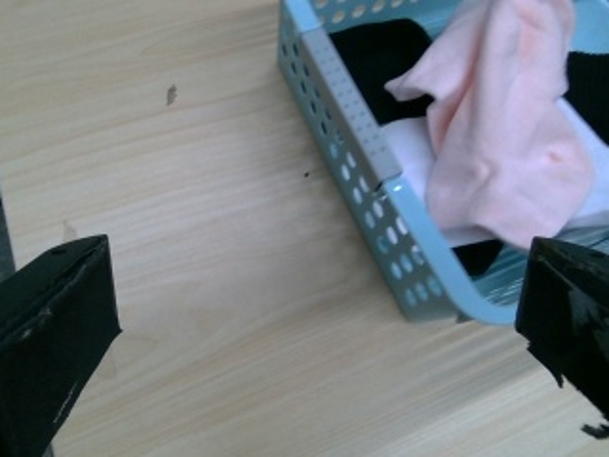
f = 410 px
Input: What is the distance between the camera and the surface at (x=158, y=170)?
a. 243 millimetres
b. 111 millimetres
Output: a.
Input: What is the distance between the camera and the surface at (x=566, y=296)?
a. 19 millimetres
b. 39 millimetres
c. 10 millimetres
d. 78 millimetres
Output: d.
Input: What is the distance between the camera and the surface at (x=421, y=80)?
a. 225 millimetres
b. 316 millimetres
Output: a.
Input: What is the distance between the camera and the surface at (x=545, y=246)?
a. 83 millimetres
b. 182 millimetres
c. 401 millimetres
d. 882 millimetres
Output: a.
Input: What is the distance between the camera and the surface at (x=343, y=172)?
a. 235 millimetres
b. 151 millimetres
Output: a.
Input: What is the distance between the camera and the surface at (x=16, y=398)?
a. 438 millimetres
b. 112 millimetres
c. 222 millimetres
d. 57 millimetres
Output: d.
